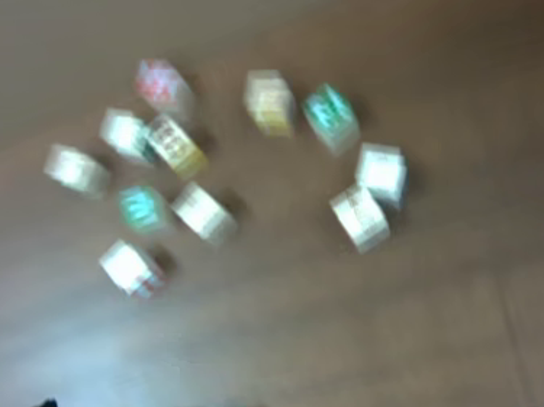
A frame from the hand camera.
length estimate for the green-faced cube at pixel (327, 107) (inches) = 2
